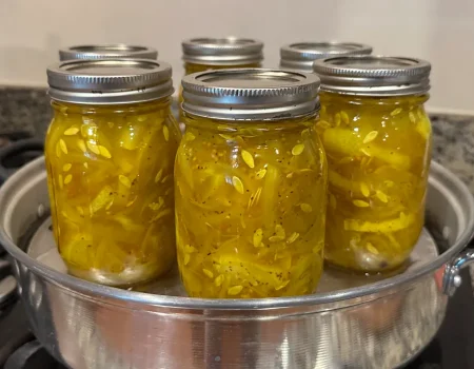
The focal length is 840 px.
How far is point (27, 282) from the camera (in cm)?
48.5
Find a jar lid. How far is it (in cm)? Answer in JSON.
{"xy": [251, 94], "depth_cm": 42.1}
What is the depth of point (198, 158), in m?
0.449
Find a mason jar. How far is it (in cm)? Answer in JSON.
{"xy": [251, 185], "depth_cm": 43.9}
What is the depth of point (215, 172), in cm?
44.3
